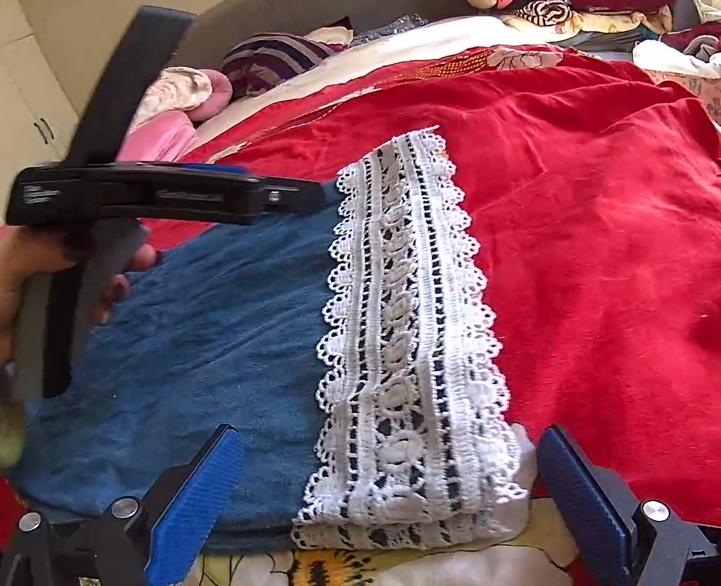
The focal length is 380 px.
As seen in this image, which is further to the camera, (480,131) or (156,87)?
(156,87)

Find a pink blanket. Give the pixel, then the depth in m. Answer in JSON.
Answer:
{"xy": [163, 131], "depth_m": 0.958}

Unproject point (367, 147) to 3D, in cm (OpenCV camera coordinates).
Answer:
(0.5, -13.3, 33.1)

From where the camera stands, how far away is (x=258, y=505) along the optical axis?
0.366ft

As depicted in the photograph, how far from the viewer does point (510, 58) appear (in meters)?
0.360

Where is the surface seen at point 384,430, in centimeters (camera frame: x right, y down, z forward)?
(0.7, 4.2, 11.2)

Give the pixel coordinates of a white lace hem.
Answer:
[412,355]

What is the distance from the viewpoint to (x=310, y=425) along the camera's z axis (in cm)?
13.2

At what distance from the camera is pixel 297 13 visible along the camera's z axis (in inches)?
64.62

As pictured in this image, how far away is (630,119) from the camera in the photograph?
0.193 m

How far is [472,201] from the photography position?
0.202 m

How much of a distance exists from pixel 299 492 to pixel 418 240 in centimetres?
11.1

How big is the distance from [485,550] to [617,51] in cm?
170.8

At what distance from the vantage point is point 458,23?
1105 millimetres

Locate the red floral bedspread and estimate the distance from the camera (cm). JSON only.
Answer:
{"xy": [635, 230], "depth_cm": 13.8}

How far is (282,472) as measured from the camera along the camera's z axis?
121mm

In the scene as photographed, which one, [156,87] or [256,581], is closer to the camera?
[256,581]

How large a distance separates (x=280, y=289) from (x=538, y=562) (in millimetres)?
164

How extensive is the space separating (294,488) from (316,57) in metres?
1.694

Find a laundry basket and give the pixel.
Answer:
(709, 75)
